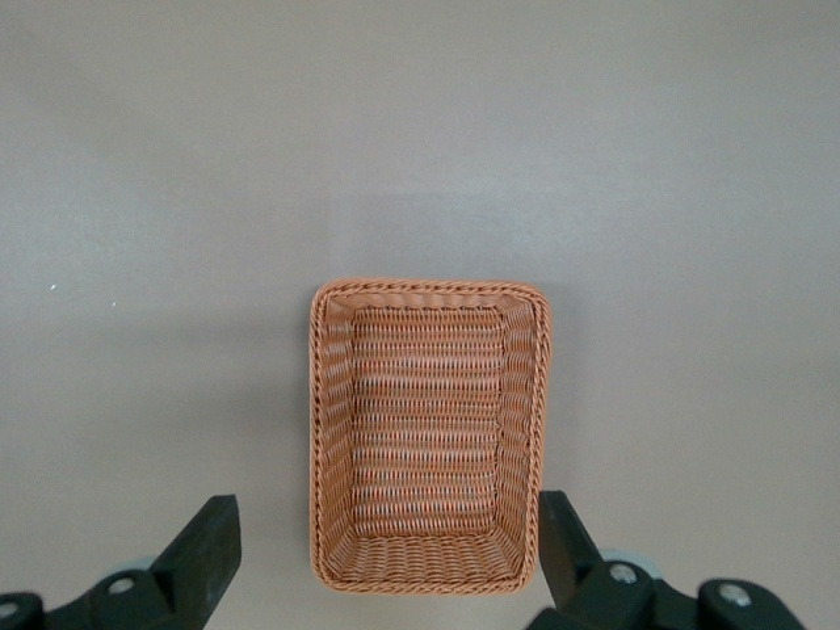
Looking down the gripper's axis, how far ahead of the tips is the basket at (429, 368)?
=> around 415 mm
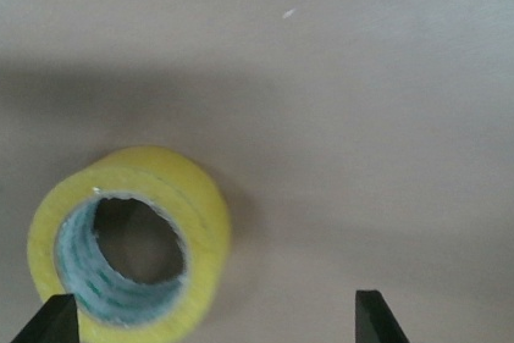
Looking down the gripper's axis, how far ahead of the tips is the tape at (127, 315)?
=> around 78 mm
